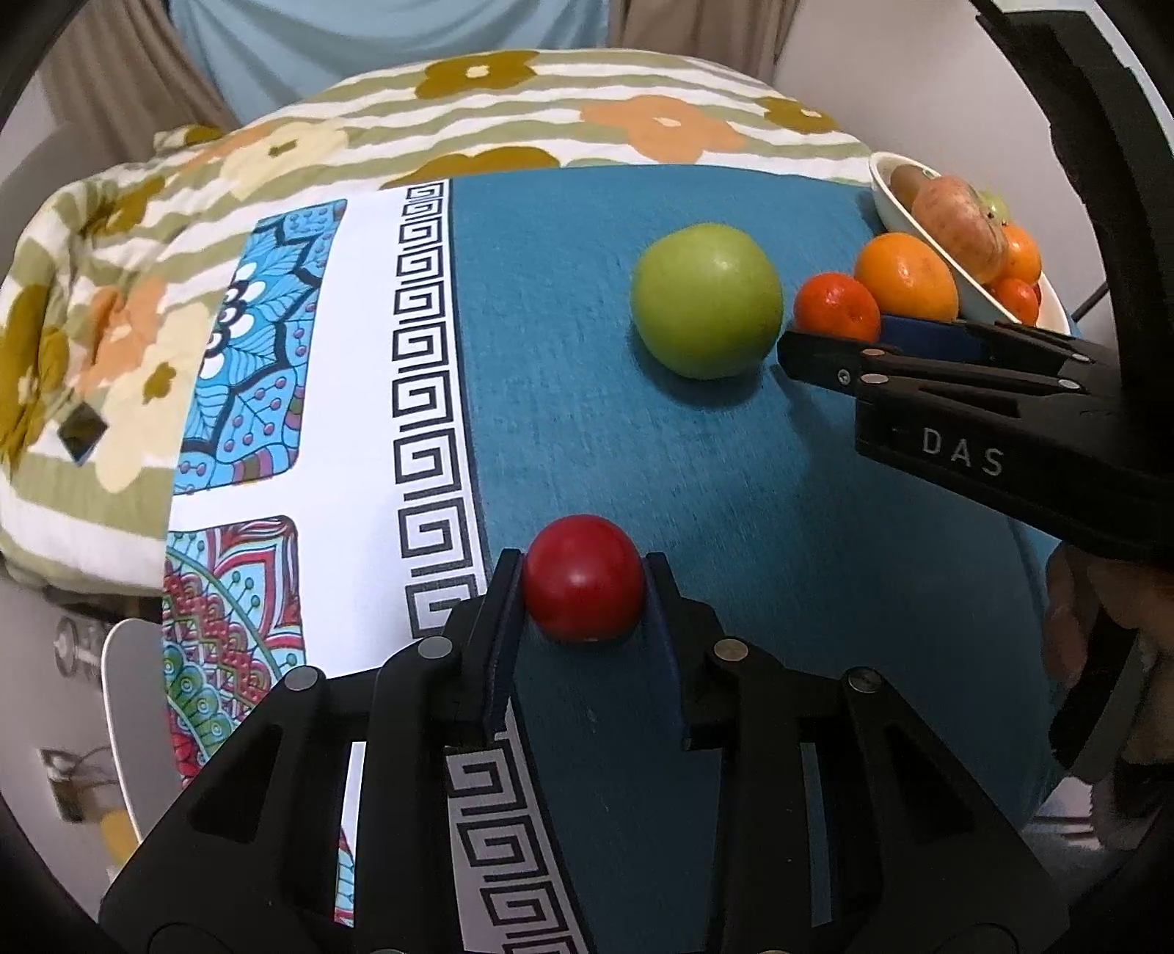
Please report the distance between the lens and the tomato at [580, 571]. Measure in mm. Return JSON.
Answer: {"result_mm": 98}
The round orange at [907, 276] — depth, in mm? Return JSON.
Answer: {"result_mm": 149}
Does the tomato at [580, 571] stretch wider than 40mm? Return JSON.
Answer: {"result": false}
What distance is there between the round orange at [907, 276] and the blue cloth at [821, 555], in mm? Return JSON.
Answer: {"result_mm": 127}
